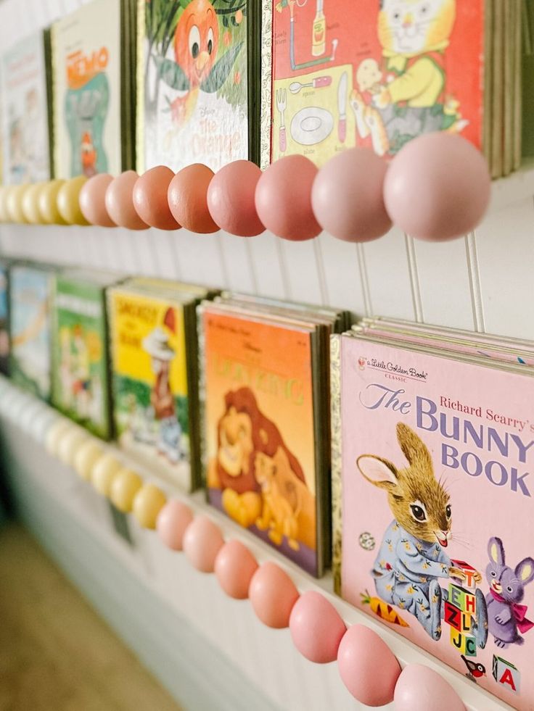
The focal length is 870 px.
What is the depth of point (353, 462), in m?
0.684
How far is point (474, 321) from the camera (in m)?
0.667
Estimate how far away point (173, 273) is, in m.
0.961
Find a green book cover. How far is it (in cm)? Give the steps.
Location: (81, 354)
Edge pixels: (74, 277), (90, 430)
Span in the image = sqrt((90 - 74)^2 + (430 - 277)^2) = 154 px
Physical span ≈ 18.4 cm
Distance from the camera = focal length * physical span / span in the image = 870 * 18.4 / 154 = 103.9 cm
